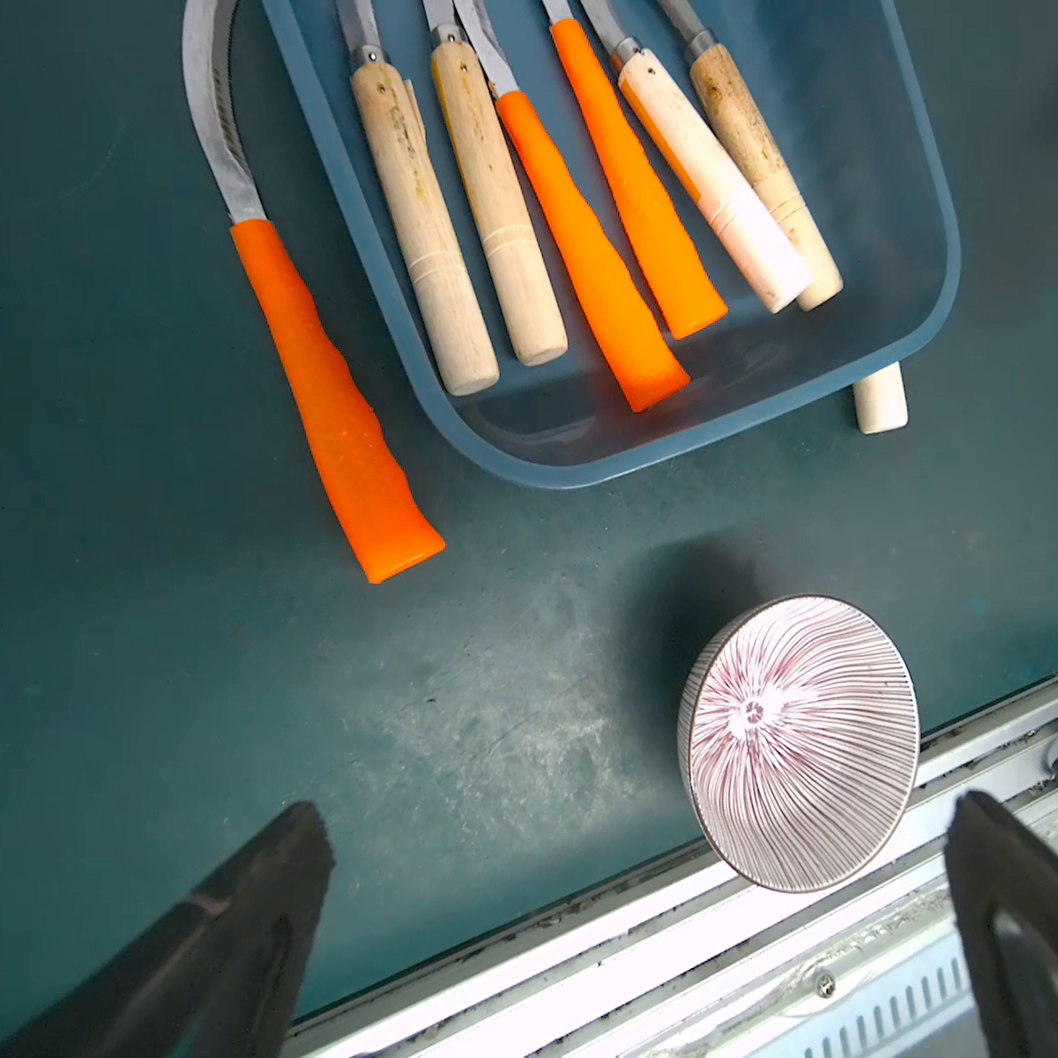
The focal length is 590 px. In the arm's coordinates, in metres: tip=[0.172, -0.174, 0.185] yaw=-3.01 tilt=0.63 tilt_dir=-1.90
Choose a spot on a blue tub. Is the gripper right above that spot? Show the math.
Blue tub: pixel (555, 431)
Going straight down, the gripper lands at: (492, 672)
Offset right in the picture: about 0.026 m
Offset up in the picture: about 0.102 m
Picture right, in the arm's axes = (cos(yaw), sin(yaw)) = (cos(-3.01), sin(-3.01)) = (-0.991, -0.131)
Picture up, in the arm's axes = (-sin(yaw), cos(yaw)) = (0.131, -0.991)
Move = offset right * picture right + offset up * picture up = 0.026 * (-0.991, -0.131) + 0.102 * (0.131, -0.991) = (-0.012, -0.104) m
Goal = tip + move = (0.172, -0.174) + (-0.012, -0.104) = (0.160, -0.278) m
Distance to move = sqrt((-0.012)^2 + (-0.104)^2) = 0.105 m
Lined up (within 0.02 m)? 0.105 >= 0.02, so no
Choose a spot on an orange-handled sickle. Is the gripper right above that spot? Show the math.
Orange-handled sickle: pixel (690, 302)
Going straight down, the gripper lands at: (492, 672)
Offset right in the picture: about 0.085 m
Offset up in the picture: about 0.158 m
Picture right, in the arm's axes = (cos(yaw), sin(yaw)) = (cos(-3.01), sin(-3.01)) = (-0.991, -0.131)
Picture up, in the arm's axes = (-sin(yaw), cos(yaw)) = (0.131, -0.991)
Move = offset right * picture right + offset up * picture up = 0.085 * (-0.991, -0.131) + 0.158 * (0.131, -0.991) = (-0.064, -0.168) m
Goal = tip + move = (0.172, -0.174) + (-0.064, -0.168) = (0.108, -0.342) m
Distance to move = sqrt((-0.064)^2 + (-0.168)^2) = 0.180 m
Lined up (within 0.02 m)? 0.180 >= 0.02, so no
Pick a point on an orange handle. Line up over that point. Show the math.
Orange handle: pixel (385, 526)
Going straight down, the gripper lands at: (492, 672)
Offset right in the picture: about -0.045 m
Offset up in the picture: about 0.058 m
Picture right, in the arm's axes = (cos(yaw), sin(yaw)) = (cos(-3.01), sin(-3.01)) = (-0.991, -0.131)
Picture up, in the arm's axes = (-sin(yaw), cos(yaw)) = (0.131, -0.991)
Move = offset right * picture right + offset up * picture up = -0.045 * (-0.991, -0.131) + 0.058 * (0.131, -0.991) = (0.052, -0.052) m
Goal = tip + move = (0.172, -0.174) + (0.052, -0.052) = (0.224, -0.226) m
Distance to move = sqrt(0.052^2 + (-0.052)^2) = 0.074 m
Already lined up (within 0.02 m)? 0.074 >= 0.02, so no
